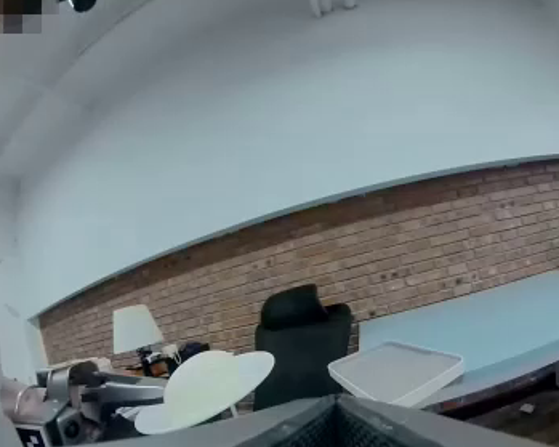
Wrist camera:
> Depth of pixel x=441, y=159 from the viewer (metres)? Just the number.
1.065
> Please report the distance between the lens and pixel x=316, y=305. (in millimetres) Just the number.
945
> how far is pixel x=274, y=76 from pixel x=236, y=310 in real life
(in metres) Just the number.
1.431
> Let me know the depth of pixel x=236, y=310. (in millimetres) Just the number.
1410
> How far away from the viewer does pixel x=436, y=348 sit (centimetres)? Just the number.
51.4
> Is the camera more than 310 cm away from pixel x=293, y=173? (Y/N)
N
